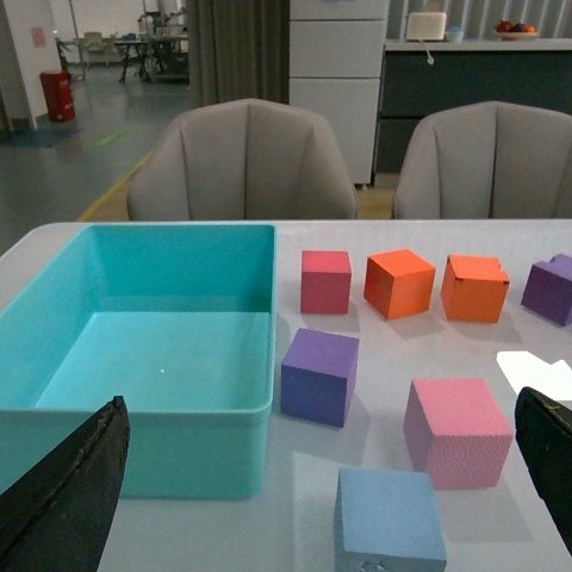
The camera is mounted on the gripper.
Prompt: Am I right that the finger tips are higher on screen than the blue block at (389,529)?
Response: yes

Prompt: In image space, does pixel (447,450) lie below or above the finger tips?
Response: below

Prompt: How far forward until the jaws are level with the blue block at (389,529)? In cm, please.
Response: 9

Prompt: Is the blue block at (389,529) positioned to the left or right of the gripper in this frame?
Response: right

